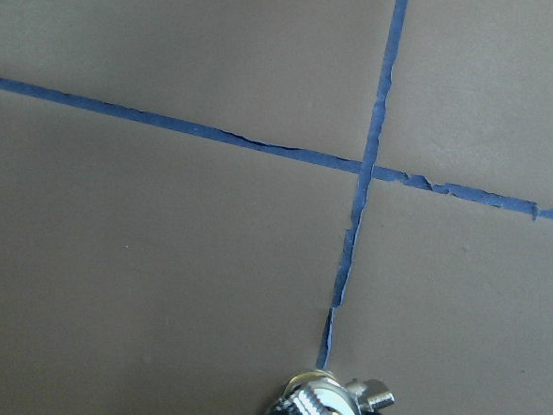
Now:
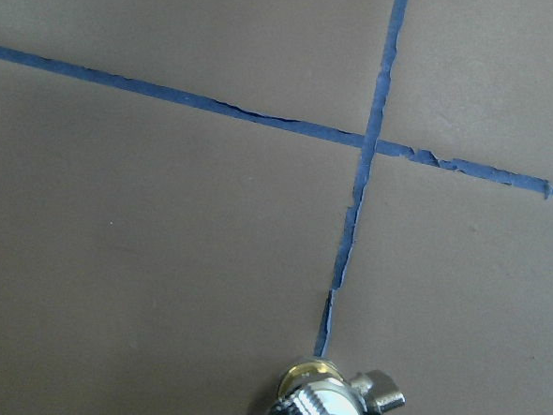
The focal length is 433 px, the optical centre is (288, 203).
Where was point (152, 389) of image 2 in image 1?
[165, 401]
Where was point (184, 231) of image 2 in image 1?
[194, 253]
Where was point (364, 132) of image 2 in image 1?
[361, 159]
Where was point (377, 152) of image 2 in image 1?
[373, 177]
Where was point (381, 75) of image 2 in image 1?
[376, 105]
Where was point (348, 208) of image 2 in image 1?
[346, 230]
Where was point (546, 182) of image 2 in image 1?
[534, 204]
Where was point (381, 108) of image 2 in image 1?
[377, 136]
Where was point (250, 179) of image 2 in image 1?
[255, 204]
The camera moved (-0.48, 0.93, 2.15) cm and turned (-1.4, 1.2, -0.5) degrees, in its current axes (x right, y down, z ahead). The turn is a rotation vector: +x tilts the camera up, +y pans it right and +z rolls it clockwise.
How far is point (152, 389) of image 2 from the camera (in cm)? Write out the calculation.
Match in image 1: (165, 401)
Lens distortion: small
With the camera's turn undone = (165, 401) rotated by (1.4, -1.2, 0.5) degrees = (155, 388)
Disparity in x = 155 - 152 = 3 px, too small to triangulate
Depth ≈ 27.1 cm
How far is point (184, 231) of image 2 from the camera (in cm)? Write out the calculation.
Match in image 1: (194, 253)
Lens distortion: small
With the camera's turn undone = (194, 253) rotated by (1.4, -1.2, 0.5) degrees = (184, 242)
Disparity in y = 242 - 231 = 11 px
Pixels from centre = 242 - 203 = 39 px
Depth = (focal length * move down - pixels from centre * move ahead) / disparity = (433 * 0.93 - 39 * 2.15) / 11 = (402.69 - 83.85) / 11 = 318.84 / 11 = 29.0 cm
